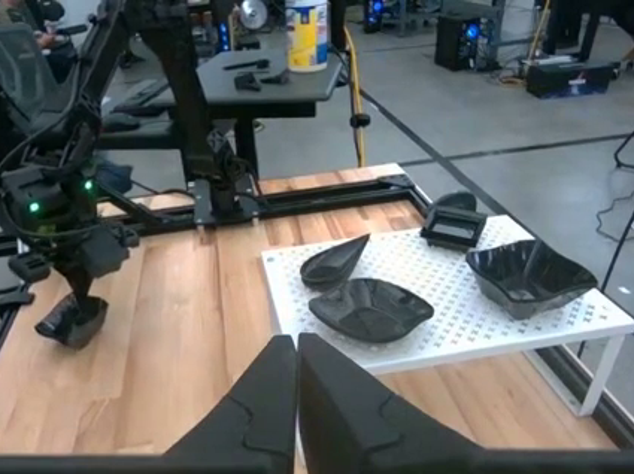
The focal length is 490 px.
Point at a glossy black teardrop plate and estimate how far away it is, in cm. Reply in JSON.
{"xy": [369, 310], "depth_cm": 44.4}
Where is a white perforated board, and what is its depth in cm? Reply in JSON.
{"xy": [472, 330], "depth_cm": 45.0}
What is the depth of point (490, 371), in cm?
57.5
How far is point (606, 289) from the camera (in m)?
1.901
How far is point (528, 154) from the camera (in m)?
3.023
